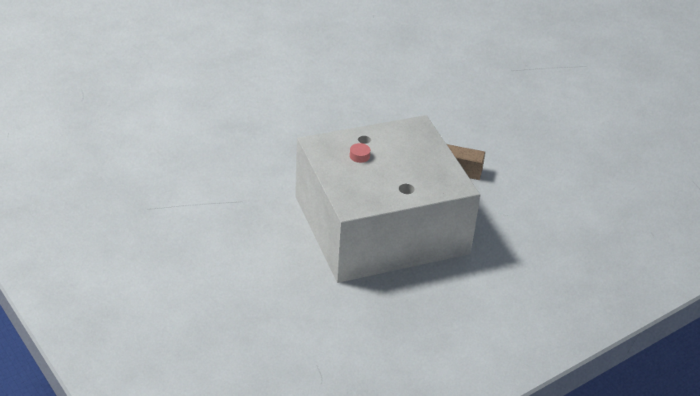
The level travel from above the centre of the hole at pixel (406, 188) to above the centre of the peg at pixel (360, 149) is 52 mm.
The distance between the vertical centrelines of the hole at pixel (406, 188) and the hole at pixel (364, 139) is 67 mm.
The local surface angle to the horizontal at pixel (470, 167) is 90°.
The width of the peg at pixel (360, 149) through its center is 16 mm.
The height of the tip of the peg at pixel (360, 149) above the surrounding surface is 7 mm.
